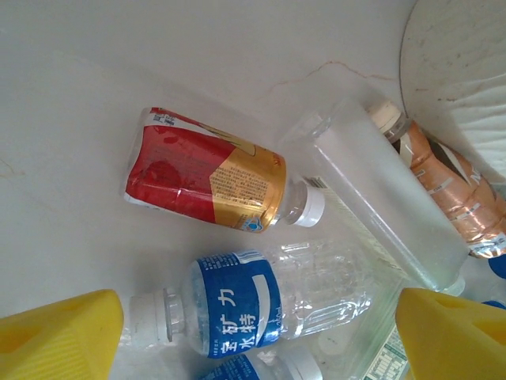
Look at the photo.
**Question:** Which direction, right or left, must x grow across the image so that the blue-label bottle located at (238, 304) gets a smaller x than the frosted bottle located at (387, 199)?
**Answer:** right

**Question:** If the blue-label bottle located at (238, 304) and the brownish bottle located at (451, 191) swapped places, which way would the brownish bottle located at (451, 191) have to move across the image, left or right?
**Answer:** left

